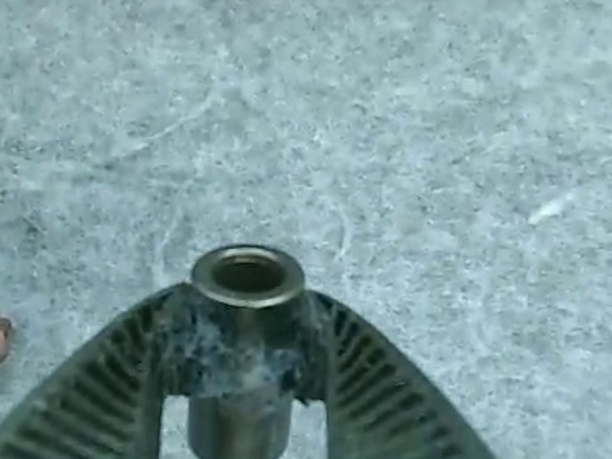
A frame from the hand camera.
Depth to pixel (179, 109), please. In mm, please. 195
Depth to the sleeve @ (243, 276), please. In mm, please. 118
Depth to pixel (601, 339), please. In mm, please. 188
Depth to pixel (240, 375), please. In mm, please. 109
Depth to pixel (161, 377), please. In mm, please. 106
